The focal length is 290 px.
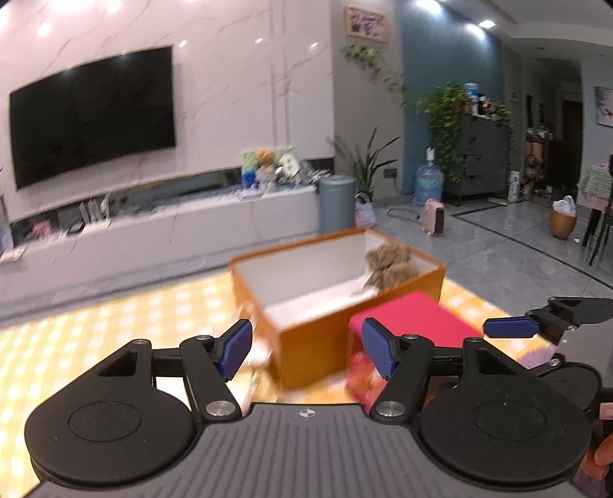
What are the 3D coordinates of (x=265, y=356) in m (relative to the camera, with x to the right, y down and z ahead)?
(-0.051, 0.134, 0.340)

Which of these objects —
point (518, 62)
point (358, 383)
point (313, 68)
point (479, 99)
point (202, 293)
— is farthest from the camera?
point (518, 62)

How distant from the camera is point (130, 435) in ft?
0.147

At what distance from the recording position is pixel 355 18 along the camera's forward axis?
1778mm

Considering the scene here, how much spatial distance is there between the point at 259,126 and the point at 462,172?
1926mm

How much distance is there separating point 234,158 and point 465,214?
2.045 m

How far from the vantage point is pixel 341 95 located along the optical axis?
2.006 m

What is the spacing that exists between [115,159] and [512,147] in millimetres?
4668

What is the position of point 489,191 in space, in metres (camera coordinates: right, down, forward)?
(2.103, -0.670, 2.790)

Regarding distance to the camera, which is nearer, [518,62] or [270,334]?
[270,334]

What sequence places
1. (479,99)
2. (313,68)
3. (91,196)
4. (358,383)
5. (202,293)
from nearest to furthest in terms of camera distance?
(358,383), (202,293), (91,196), (313,68), (479,99)

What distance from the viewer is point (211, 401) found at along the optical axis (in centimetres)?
6.1

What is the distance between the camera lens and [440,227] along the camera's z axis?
6.077ft

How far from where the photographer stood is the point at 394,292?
0.367 meters

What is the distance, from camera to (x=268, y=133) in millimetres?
1900

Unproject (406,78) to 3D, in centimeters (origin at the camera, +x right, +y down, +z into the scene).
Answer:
(89.8, -154.8, 216.8)

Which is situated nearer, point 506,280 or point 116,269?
point 506,280

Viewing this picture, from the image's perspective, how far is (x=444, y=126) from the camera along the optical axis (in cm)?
232.0

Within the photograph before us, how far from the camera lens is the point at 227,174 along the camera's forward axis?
6.212 ft

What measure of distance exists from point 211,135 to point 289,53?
2.678ft

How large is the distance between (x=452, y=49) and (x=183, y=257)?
3245mm

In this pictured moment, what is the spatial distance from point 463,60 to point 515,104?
145.1 centimetres

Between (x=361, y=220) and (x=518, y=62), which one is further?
(x=518, y=62)
